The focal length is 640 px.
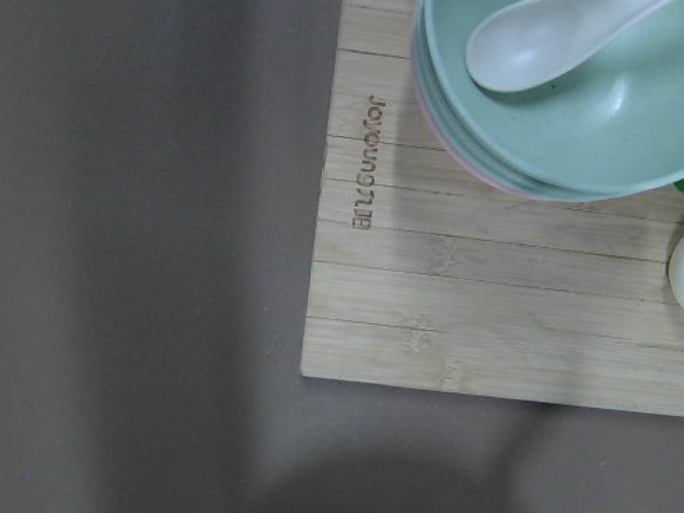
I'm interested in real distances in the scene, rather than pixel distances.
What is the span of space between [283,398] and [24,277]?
0.158 meters

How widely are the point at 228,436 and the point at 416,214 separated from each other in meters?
0.166

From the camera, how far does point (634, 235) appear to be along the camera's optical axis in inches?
13.45

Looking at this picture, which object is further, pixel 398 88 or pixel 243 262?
pixel 243 262

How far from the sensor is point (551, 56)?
0.866 ft

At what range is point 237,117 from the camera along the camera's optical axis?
35.3cm

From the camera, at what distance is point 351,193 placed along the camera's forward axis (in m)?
0.341

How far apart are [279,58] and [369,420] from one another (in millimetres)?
209

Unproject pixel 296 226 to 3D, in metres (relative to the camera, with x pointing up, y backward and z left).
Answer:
(0.017, -0.358, 0.025)

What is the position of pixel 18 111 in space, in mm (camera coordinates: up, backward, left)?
(78, -353, 174)

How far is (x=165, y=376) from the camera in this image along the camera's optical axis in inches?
14.45

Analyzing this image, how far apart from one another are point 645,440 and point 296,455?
20.3cm

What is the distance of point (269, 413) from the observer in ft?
1.209

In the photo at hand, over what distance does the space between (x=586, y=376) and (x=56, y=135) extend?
31.9cm

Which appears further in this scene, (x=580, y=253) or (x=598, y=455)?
(x=598, y=455)

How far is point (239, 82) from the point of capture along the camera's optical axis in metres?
0.351

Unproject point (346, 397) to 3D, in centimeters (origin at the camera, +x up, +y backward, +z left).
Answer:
(-8.0, -36.7, -0.2)

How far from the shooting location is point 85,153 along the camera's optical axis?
13.99 inches

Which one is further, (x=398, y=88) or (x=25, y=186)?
(x=25, y=186)

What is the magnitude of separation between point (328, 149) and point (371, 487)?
0.195 m

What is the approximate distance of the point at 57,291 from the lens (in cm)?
36.3
